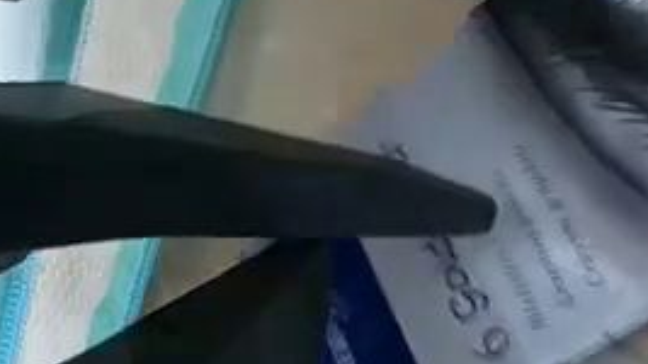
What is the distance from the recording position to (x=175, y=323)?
81 mm

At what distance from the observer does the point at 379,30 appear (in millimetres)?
140

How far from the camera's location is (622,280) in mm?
104

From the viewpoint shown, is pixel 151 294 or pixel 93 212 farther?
pixel 151 294

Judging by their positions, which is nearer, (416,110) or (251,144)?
(251,144)

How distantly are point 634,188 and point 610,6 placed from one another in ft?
0.083

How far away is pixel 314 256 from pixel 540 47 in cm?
4.3

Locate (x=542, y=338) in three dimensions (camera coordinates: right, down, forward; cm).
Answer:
(3.1, 2.3, 11.1)

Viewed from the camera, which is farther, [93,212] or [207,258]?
[207,258]

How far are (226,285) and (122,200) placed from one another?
1.6 cm

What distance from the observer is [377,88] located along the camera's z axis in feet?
0.457

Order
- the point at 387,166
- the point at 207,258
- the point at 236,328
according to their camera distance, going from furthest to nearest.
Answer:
1. the point at 207,258
2. the point at 387,166
3. the point at 236,328

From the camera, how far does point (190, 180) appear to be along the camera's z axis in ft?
0.311

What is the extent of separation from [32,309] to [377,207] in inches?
4.98

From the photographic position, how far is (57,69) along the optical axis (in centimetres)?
20.1

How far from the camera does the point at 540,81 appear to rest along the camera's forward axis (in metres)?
0.109

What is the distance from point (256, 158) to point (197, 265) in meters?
0.076

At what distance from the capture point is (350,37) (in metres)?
0.144

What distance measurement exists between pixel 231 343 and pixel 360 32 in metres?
0.079

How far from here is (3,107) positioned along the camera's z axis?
3.69 inches

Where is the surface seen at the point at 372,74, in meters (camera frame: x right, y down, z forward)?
(0.009, -0.019, 0.141)

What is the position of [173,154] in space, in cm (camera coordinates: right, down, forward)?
(-1.6, -0.3, 9.4)

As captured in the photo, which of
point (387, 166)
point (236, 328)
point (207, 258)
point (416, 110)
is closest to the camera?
point (236, 328)
